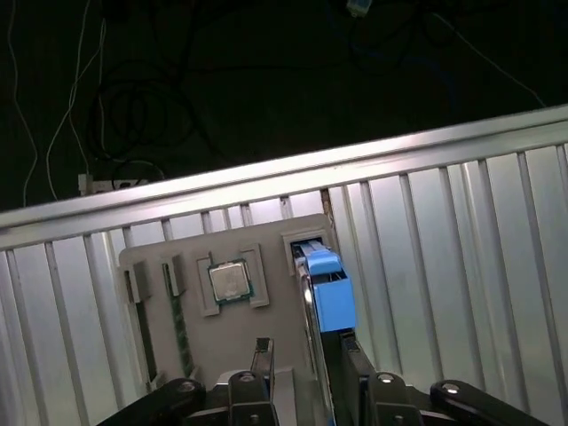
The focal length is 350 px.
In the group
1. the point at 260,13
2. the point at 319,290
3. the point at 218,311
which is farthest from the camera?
the point at 260,13

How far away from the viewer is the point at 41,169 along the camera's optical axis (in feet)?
3.912

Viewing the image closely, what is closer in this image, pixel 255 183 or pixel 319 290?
pixel 319 290

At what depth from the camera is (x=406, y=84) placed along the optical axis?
1178 millimetres

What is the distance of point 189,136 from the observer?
3.882 ft

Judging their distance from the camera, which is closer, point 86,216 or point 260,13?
point 86,216

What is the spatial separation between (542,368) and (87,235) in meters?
0.477

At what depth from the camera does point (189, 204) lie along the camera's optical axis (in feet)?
1.140

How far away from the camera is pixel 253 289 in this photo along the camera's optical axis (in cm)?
33.0

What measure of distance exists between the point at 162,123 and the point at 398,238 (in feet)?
3.423

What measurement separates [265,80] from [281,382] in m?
1.054

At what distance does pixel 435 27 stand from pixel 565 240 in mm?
1085

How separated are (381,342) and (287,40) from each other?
109.8cm

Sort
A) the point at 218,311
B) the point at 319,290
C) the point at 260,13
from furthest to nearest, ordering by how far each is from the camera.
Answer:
the point at 260,13 > the point at 218,311 > the point at 319,290

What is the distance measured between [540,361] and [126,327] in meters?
0.417

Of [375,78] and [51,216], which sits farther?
[375,78]

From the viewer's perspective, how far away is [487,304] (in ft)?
1.144

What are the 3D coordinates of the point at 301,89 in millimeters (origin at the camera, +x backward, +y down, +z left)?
(-1178, -433, -58)

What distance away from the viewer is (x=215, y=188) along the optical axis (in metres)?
0.348

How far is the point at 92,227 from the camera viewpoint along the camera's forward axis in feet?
1.138

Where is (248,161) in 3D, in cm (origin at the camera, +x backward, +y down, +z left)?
(-118.4, -18.8, 12.1)

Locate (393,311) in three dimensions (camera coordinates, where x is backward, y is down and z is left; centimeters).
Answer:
(-34.8, 9.4, -10.9)

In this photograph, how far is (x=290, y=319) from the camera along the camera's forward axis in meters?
0.339
